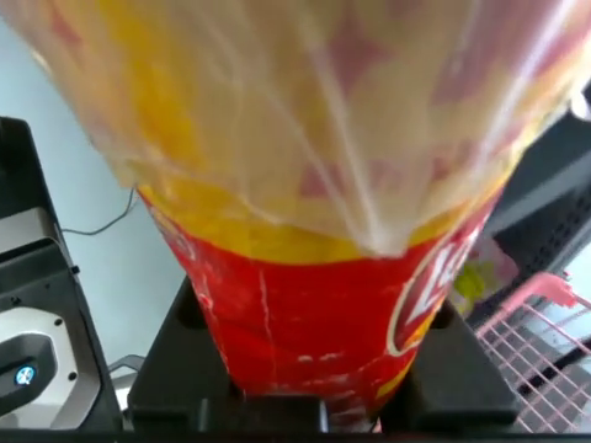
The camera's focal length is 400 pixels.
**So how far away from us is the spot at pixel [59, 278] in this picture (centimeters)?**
41.5 centimeters

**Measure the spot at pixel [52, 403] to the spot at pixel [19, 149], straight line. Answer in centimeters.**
32.8 centimeters

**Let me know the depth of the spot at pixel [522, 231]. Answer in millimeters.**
527 millimeters

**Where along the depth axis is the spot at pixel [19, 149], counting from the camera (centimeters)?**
49.4 centimeters

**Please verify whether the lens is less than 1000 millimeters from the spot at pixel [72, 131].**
no

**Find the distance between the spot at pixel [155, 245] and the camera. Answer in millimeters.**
1380 millimeters

